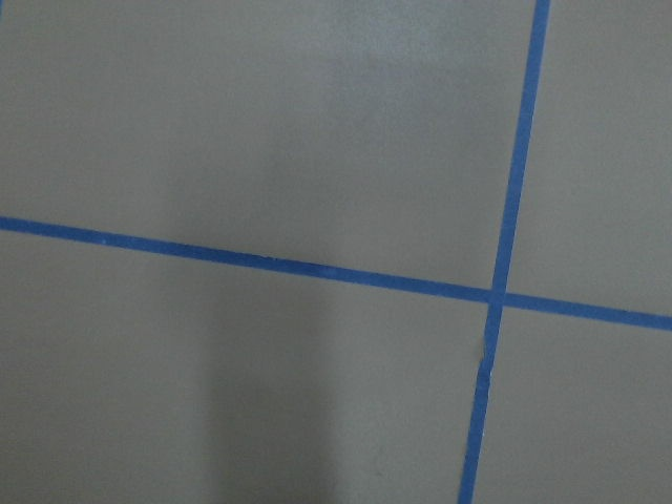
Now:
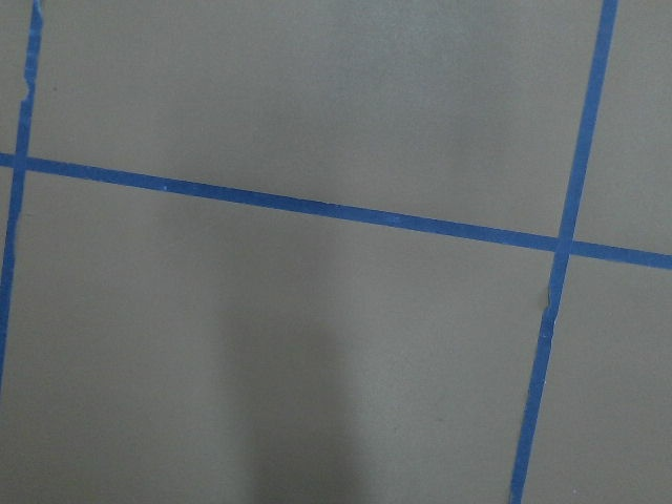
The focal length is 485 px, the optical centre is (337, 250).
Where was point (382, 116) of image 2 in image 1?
[319, 171]
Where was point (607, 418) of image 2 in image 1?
[546, 470]
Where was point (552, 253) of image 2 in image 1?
[487, 305]
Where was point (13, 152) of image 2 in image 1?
out of view
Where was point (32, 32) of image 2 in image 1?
out of view
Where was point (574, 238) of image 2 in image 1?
[507, 290]
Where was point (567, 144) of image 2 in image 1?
[497, 199]
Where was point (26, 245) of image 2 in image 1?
out of view
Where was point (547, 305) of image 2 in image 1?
[483, 356]
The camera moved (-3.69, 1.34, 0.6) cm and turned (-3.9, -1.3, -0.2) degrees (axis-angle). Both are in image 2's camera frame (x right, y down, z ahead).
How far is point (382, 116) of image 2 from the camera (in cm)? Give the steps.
In image 1: (319, 171)
Lens distortion: small
Without the rotation = (319, 171) rotated by (3.9, 1.3, 0.2) degrees = (330, 137)
Parallax in x = 330 - 382 = -52 px
Pixels from centre = 330 - 337 = -7 px
Depth = (focal length · move right - pixels from centre · move ahead) / parallax = (485 · (-3.69) - (-7) · 0.6) / (-52) = (-1789.65 - (-4.2)) / (-52) = -1785.45 / (-52) = 34.3 cm
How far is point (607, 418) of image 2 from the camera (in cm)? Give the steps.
In image 1: (546, 470)
Lens distortion: small
Without the rotation = (546, 470) rotated by (3.9, 1.3, 0.2) degrees = (552, 434)
Parallax in x = 552 - 607 = -55 px
Pixels from centre = 552 - 337 = 215 px
Depth = (focal length · move right - pixels from centre · move ahead) / parallax = (485 · (-3.69) - 215 · 0.6) / (-55) = (-1789.65 - 129) / (-55) = -1918.65 / (-55) = 34.9 cm
